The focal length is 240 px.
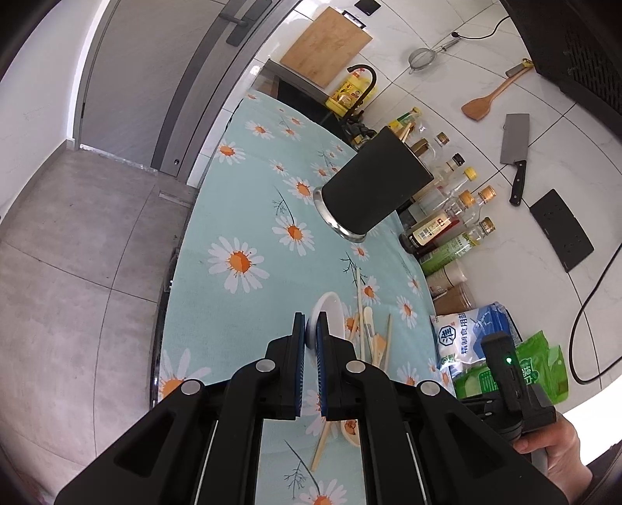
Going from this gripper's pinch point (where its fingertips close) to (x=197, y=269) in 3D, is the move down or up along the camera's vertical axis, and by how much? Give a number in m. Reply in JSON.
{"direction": "up", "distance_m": 0.026}

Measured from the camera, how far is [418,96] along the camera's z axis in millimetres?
738

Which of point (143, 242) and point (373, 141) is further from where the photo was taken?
point (143, 242)

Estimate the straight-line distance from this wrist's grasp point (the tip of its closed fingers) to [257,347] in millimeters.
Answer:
82

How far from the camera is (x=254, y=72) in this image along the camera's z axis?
0.82 meters

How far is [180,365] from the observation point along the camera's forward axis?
5.48 inches

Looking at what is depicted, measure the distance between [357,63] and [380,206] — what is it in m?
0.97

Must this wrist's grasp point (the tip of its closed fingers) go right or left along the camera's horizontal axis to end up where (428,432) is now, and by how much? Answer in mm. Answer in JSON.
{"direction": "right", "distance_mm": 33}

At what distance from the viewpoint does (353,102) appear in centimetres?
93.5

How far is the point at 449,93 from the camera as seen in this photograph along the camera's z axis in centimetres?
60.5

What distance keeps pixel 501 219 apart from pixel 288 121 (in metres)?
0.56

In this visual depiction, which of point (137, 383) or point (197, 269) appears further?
point (137, 383)

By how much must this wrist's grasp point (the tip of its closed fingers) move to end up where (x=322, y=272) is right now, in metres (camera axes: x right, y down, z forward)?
(0.012, -0.020, 0.162)

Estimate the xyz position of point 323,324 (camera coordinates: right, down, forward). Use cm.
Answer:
(0.5, 3.0, 11.0)

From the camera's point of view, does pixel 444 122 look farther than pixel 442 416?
Yes

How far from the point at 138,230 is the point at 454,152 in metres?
1.36

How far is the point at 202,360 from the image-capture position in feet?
0.50

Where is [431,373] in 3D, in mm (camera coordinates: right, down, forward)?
(198, 188, 332)

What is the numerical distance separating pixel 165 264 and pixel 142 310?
0.27 m

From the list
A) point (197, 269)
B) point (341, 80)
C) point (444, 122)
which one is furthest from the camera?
point (341, 80)

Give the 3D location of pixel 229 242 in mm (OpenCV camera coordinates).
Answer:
(-81, -17, 226)

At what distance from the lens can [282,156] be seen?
1.275ft

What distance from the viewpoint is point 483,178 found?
1.572 feet

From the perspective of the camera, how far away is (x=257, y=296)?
215 mm

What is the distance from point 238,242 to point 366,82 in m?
1.06

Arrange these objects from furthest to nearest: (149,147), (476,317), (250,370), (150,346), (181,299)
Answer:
(149,147), (150,346), (476,317), (181,299), (250,370)

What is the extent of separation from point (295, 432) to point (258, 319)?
0.10 metres
